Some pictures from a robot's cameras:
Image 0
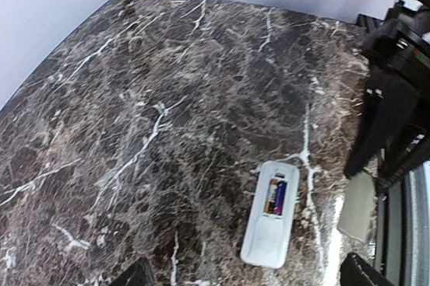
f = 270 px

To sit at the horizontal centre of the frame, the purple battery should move left.
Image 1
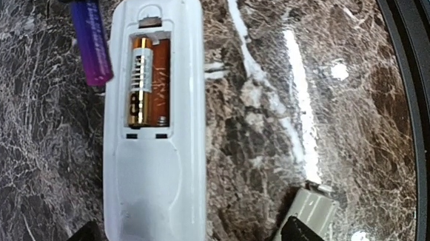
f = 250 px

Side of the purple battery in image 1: left.
